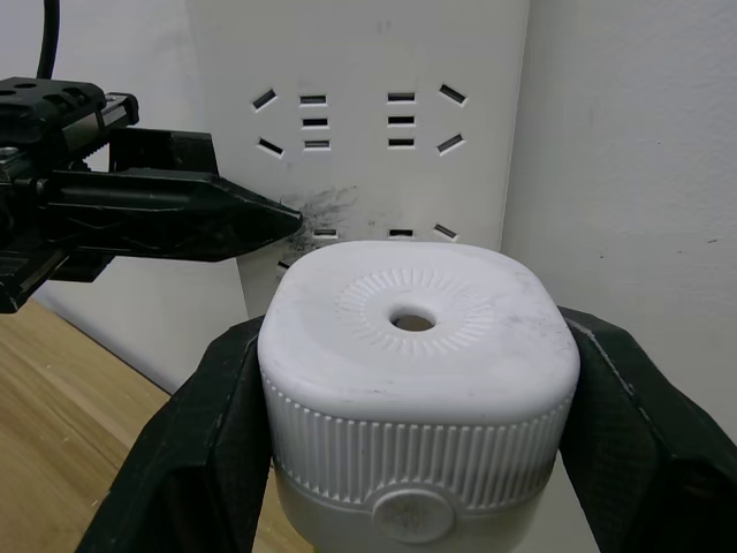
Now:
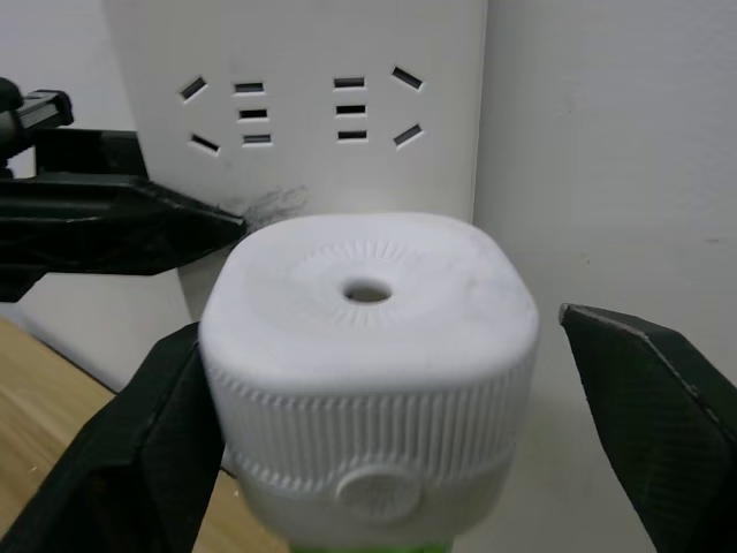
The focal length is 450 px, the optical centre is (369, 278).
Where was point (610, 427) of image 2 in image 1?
on the gripper
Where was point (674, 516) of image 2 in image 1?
on the gripper
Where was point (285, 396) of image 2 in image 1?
moved
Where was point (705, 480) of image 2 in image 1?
on the gripper
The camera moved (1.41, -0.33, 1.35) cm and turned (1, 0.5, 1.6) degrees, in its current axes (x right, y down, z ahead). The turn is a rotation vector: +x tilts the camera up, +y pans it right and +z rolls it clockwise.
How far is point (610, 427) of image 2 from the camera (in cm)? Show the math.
Same point in image 1: it moves with the camera, so can't triangulate
Depth ~ 7.8 cm
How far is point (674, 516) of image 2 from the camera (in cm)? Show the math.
Same point in image 1: it moves with the camera, so can't triangulate
Depth ~ 6.5 cm
